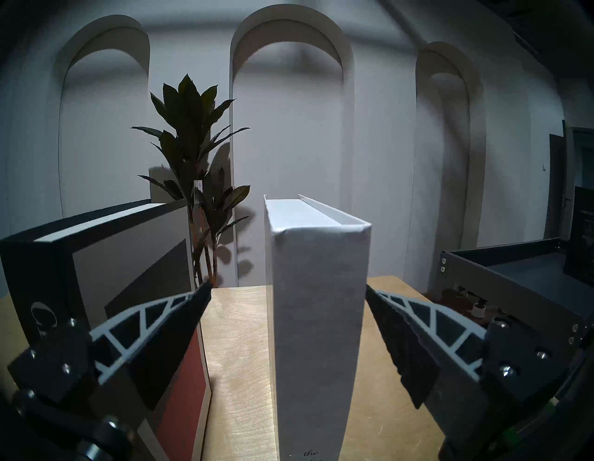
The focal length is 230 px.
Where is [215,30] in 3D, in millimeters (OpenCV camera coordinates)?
(-454, -1198, 1168)

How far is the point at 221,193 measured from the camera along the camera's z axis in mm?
1339

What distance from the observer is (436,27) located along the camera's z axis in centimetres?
138.8

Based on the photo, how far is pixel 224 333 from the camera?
1.369 feet

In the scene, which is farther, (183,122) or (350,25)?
(350,25)

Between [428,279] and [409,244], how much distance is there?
455 millimetres

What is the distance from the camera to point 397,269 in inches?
67.50

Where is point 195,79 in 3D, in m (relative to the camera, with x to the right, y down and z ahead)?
(-0.561, -0.875, 1.214)

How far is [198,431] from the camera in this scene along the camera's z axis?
0.655 feet

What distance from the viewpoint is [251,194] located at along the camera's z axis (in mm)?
1602

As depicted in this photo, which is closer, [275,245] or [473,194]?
[275,245]

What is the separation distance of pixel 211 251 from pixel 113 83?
1.340 metres

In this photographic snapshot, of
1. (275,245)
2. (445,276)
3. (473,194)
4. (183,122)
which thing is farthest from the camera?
(473,194)

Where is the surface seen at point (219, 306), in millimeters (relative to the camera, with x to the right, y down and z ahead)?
(-165, 180, 509)

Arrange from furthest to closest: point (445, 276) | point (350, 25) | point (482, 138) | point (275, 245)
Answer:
point (482, 138) → point (350, 25) → point (445, 276) → point (275, 245)

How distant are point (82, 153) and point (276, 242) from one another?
1.964 meters

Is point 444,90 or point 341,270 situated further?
point 444,90

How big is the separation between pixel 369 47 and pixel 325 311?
6.083 ft

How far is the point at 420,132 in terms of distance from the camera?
173.7cm

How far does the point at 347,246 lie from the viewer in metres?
0.088

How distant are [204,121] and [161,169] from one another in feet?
1.520

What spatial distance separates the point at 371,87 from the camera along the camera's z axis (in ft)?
4.620

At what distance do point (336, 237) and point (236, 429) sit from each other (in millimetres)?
293
